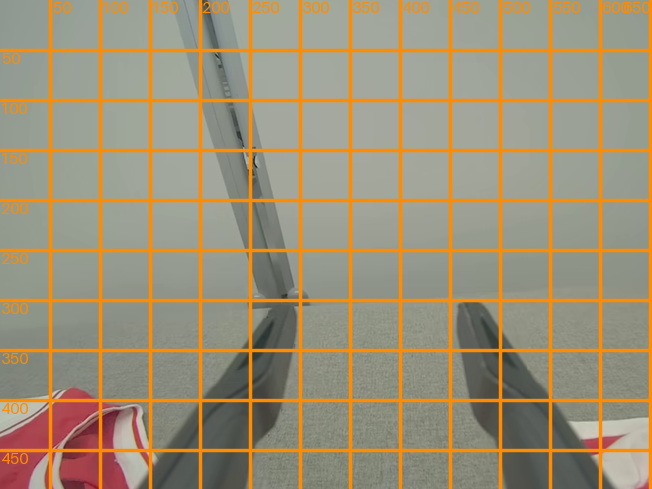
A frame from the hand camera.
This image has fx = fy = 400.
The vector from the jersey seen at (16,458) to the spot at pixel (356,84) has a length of 56.2 centimeters.
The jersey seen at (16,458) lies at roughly 26.8 centimeters from the camera.
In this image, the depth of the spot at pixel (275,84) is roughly 62.8 centimeters.
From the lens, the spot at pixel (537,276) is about 66.0 centimeters away.
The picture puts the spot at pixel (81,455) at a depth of 24.7 centimeters.
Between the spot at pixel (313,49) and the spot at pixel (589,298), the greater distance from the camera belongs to the spot at pixel (313,49).
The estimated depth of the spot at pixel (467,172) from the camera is 62.0 centimeters.
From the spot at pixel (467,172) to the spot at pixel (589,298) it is 29.9 centimeters.
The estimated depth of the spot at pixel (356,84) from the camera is 60.4 centimeters.
